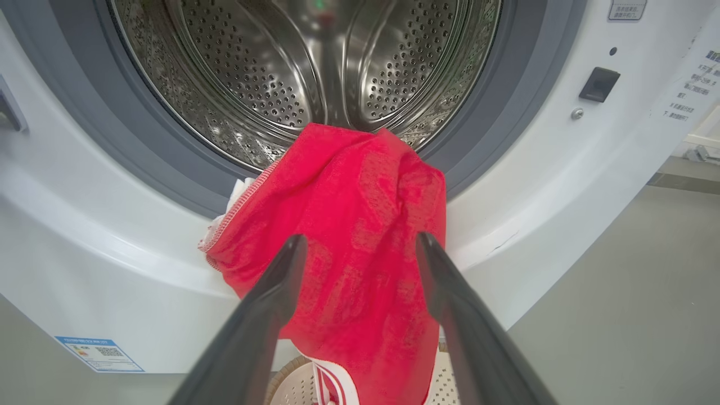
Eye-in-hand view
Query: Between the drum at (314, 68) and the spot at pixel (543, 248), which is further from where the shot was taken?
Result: the drum at (314, 68)
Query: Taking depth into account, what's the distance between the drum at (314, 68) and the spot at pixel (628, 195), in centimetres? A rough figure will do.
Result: 47 cm
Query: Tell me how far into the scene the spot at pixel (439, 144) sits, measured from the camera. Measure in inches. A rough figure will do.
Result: 11 in
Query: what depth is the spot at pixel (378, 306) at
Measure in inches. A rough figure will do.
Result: 10 in
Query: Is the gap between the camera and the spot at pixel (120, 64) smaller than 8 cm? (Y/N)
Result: N
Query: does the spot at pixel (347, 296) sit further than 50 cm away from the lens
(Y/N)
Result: N
